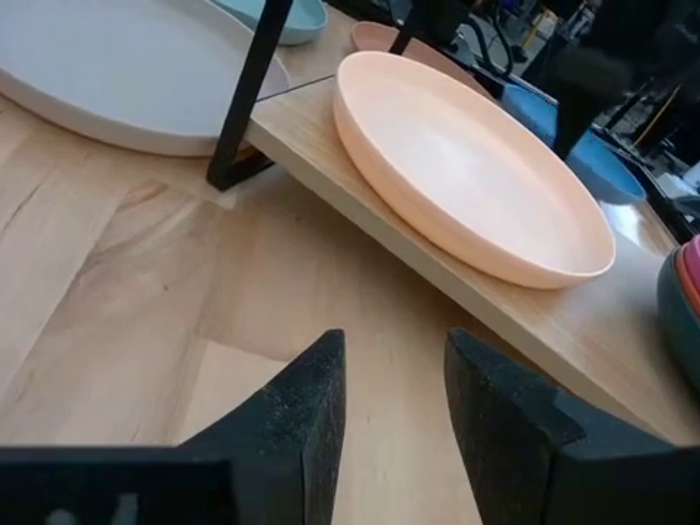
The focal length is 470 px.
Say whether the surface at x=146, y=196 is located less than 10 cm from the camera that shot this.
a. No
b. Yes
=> a. No
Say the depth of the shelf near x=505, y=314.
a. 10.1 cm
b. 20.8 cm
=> b. 20.8 cm
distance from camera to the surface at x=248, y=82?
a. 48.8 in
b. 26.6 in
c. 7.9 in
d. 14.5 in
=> c. 7.9 in
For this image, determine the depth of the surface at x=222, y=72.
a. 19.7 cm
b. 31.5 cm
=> b. 31.5 cm
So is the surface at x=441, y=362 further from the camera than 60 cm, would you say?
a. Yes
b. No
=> b. No
